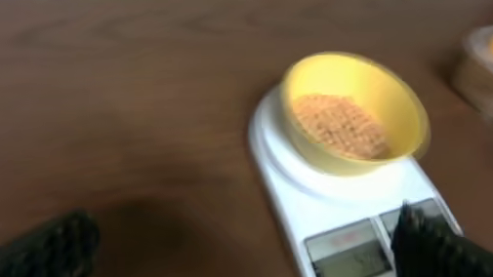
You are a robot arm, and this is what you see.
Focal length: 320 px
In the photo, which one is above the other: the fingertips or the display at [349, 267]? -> the fingertips
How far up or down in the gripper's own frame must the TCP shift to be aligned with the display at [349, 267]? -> down: 13.4 cm
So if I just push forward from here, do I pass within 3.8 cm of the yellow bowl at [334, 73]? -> nope
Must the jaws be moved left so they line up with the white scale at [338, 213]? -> nope
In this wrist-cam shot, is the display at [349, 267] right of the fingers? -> yep
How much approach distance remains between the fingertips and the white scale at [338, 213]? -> around 12.9 cm
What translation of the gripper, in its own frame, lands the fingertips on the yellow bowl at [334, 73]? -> right: 8.3 cm; down: 2.5 cm; forward: 22.3 cm
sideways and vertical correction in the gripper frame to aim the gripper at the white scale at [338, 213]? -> right: 7.5 cm; down: 11.4 cm
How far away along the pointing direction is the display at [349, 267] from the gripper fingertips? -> around 9.2 cm
